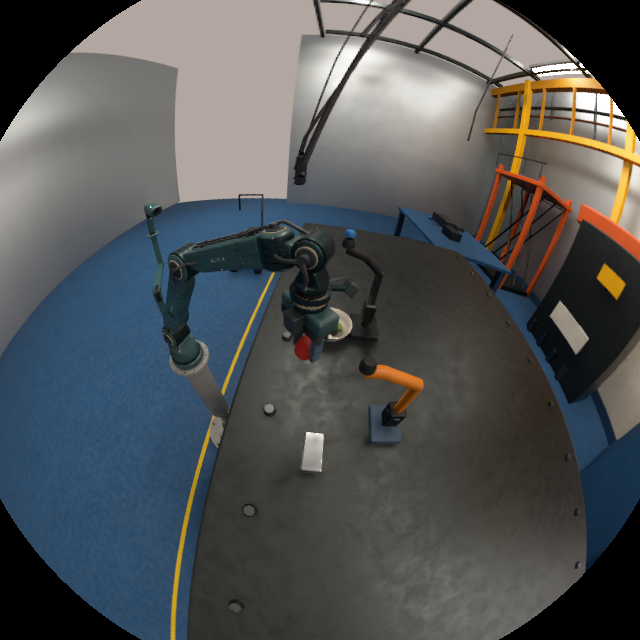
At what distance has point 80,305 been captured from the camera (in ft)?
6.798

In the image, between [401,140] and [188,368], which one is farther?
[401,140]

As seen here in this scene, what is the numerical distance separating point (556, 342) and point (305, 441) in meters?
3.985

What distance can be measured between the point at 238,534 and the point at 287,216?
562.4cm

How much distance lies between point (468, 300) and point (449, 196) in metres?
6.363

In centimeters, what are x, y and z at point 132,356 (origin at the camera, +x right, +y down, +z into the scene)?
(-193.5, 37.7, 168.1)

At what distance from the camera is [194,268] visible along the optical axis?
39.7 cm

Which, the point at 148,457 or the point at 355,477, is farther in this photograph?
the point at 148,457

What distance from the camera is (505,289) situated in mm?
3556

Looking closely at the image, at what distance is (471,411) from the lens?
2.272 ft

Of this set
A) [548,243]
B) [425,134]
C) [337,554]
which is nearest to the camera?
[337,554]

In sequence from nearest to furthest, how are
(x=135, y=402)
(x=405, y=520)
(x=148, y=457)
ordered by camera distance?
(x=405, y=520) → (x=148, y=457) → (x=135, y=402)

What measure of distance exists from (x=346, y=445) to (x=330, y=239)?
587 mm

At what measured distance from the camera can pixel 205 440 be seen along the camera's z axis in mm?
1289

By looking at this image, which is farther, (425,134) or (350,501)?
(425,134)

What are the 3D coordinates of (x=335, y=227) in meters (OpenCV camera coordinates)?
(0.148, -0.884, 1.984)

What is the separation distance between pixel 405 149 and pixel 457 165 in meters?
1.755

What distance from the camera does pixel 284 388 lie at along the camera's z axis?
2.409ft

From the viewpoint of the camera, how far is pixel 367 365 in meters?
0.404

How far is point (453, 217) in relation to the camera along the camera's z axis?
19.153 feet

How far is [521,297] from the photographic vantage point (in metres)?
3.538

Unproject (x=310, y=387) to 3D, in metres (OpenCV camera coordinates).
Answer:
(-0.033, 0.236, 0.748)

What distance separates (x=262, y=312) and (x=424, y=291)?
1676 millimetres
